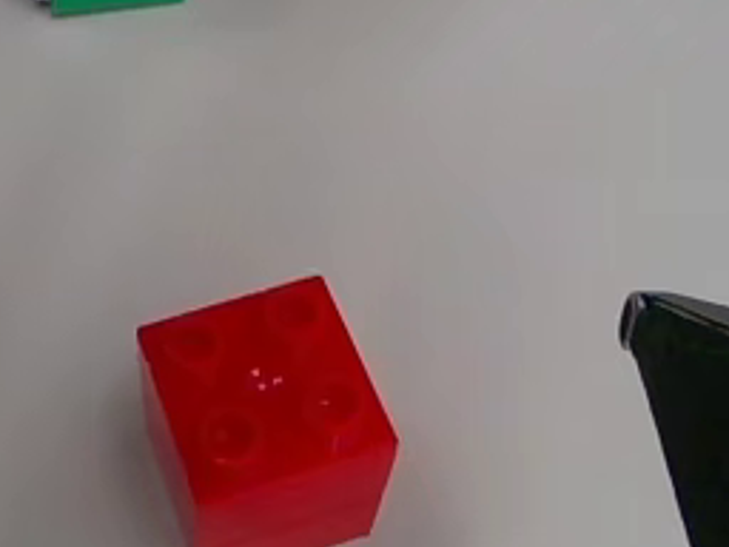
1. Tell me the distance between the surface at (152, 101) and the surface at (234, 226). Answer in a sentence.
The segment joining the surface at (152, 101) and the surface at (234, 226) has a length of 0.04 m.
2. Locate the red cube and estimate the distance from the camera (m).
(263, 425), 0.16 m
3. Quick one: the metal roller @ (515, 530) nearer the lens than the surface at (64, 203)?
There isn't a metal roller in this view.
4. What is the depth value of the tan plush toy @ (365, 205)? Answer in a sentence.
There isn't a tan plush toy in this view.
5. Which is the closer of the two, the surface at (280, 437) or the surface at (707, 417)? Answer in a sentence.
Between the surface at (280, 437) and the surface at (707, 417), the one that comes first in depth is the surface at (707, 417).
